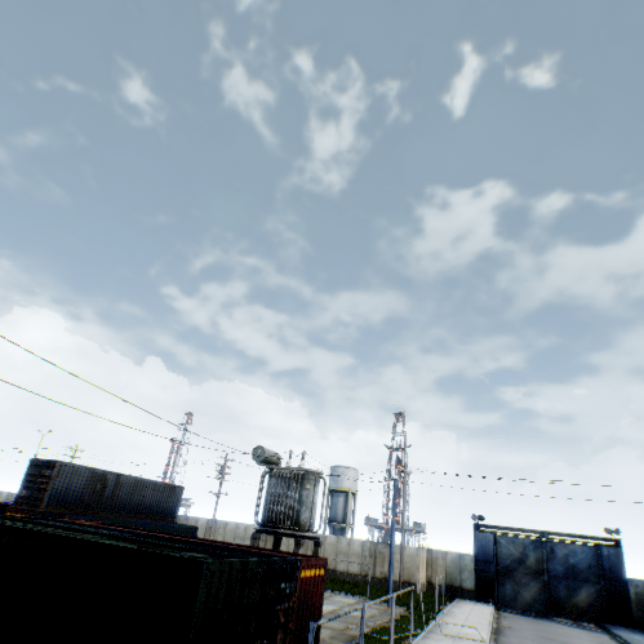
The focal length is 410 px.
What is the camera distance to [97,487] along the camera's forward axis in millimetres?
27428

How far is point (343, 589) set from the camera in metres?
29.1

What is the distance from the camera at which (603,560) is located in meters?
31.3

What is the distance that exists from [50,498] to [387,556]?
2616 cm

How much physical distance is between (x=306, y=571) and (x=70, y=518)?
1712cm

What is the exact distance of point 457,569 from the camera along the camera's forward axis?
113ft

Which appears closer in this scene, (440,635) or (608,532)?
(440,635)

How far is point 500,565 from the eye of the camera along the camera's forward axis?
33596 mm

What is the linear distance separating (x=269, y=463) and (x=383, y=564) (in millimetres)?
20950

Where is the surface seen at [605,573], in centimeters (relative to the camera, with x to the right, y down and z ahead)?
(2243, 2025, 3081)

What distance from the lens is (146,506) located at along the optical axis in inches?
1221

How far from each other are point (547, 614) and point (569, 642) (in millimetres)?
11212

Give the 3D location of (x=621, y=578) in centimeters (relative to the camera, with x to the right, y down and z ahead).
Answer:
(2332, 2036, 3033)

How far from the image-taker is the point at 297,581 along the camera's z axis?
12.6 metres

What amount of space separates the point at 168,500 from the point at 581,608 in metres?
34.1

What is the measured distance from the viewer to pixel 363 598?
2748 centimetres

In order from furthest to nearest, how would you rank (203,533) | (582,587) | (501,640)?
(203,533) > (582,587) > (501,640)

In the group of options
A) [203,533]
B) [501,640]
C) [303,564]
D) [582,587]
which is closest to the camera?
[303,564]

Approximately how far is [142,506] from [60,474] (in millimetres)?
7671

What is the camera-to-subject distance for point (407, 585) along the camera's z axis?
3247 cm

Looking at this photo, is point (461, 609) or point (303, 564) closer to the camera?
point (303, 564)

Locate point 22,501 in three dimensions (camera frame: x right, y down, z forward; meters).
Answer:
(-18.59, 11.43, 24.75)

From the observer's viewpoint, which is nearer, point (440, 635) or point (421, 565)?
point (440, 635)
